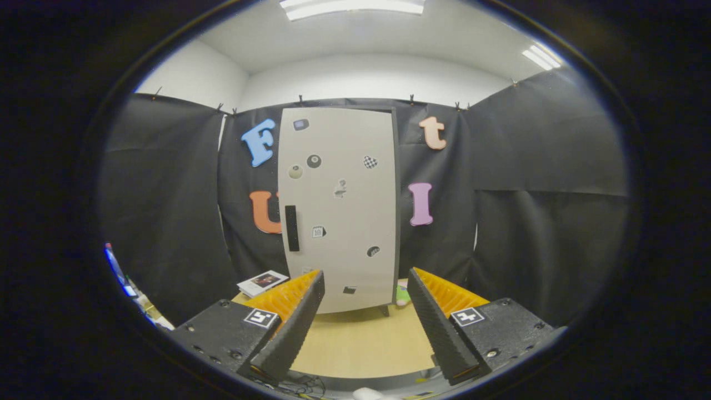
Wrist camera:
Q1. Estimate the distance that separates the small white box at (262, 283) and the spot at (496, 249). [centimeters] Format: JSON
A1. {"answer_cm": 147.5}

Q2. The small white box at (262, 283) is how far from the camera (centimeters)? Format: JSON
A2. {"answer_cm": 76.3}

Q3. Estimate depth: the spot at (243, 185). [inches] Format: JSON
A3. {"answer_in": 39.9}

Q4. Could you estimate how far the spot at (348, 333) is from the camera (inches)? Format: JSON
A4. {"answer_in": 22.2}

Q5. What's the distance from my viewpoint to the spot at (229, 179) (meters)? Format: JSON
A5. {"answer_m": 0.978}

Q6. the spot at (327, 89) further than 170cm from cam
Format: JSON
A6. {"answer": false}

